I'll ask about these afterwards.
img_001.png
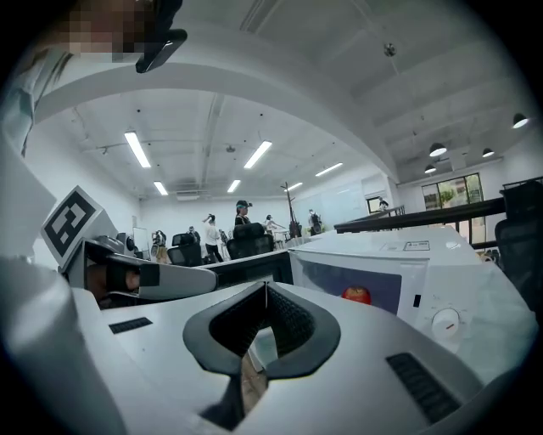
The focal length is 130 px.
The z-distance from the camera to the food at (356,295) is 0.27 metres.
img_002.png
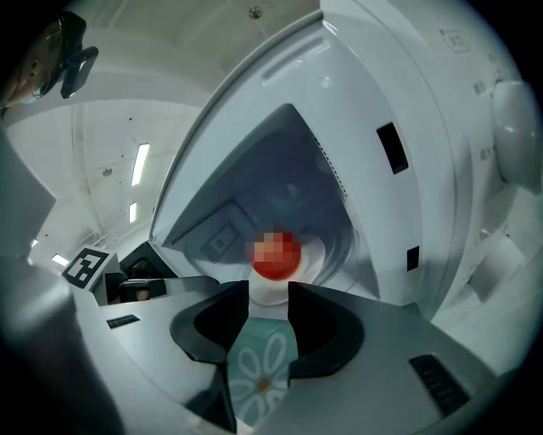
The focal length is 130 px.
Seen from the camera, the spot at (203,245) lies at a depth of 0.29 metres.
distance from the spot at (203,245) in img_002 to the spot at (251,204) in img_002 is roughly 0.19 metres
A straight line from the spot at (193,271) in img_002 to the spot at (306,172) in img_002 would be 0.33 metres long.
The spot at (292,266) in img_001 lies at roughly 0.39 metres from the camera.
